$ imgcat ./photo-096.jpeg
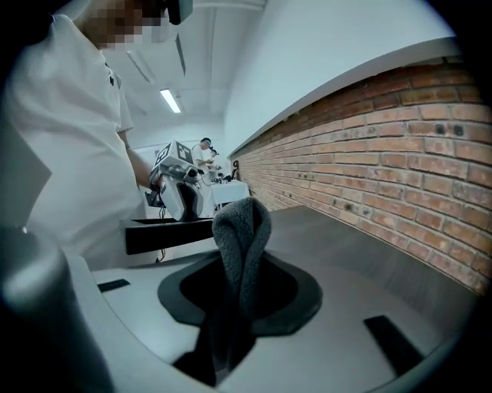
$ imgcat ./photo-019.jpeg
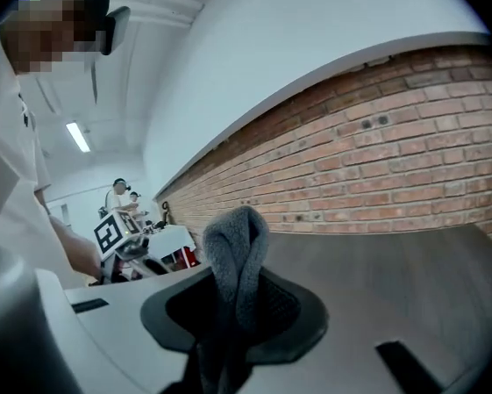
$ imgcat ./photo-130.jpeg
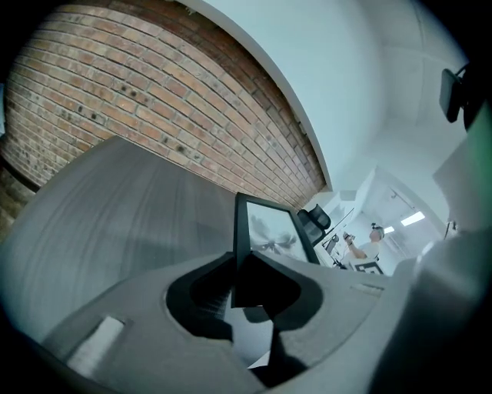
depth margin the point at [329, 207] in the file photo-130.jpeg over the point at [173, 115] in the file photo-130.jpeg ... 39.9 inches
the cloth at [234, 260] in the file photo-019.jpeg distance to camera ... 3.3 inches
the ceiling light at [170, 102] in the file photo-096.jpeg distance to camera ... 86.8 inches
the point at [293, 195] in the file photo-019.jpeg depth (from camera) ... 27.1 inches
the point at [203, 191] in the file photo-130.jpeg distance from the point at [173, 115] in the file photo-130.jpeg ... 16.3 inches
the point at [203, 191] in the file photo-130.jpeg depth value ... 22.9 inches
